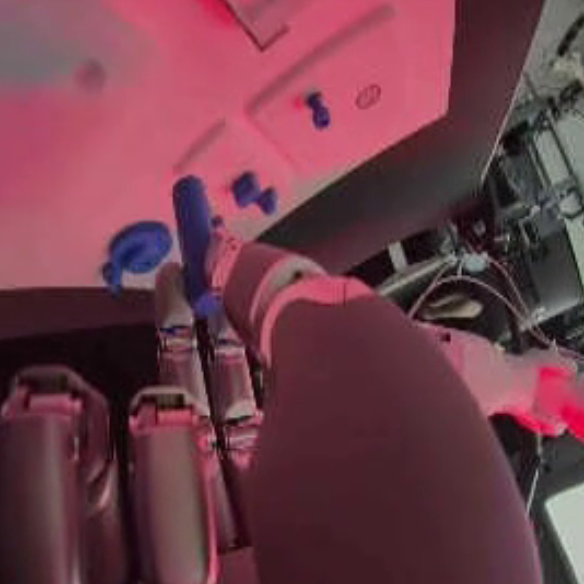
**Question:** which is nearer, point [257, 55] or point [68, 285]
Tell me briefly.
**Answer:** Point [257, 55] is nearer the lens.

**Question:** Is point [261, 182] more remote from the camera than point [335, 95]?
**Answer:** Yep.

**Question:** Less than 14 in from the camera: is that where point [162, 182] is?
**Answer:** Yep.

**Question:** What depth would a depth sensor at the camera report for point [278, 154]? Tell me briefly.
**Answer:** Close to 10.0 in.

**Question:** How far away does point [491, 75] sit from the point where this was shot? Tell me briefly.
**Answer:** That's 9.8 in.

